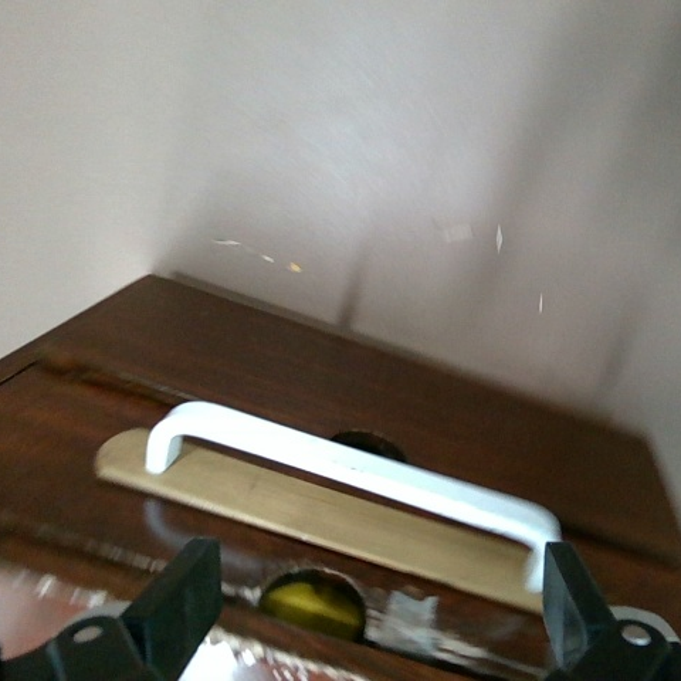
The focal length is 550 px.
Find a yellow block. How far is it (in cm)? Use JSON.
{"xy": [305, 603], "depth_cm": 18.4}
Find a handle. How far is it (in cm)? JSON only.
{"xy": [358, 468], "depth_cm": 19.8}
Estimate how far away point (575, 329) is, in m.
0.335
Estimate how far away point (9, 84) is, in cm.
30.8
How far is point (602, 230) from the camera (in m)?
0.307
